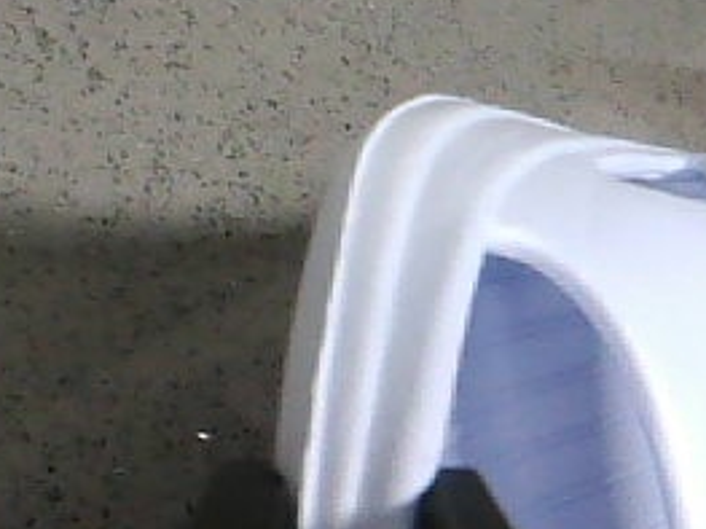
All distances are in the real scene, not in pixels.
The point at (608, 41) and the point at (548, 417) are 41.0 centimetres apart.
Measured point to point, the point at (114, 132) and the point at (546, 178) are 18.4 centimetres apart.
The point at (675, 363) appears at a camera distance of 15.4 centimetres.
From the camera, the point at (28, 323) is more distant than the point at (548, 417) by 10.8 centimetres.
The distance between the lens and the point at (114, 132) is 32.2 centimetres.
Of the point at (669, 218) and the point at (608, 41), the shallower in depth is the point at (669, 218).
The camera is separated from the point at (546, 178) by 15.8 centimetres.
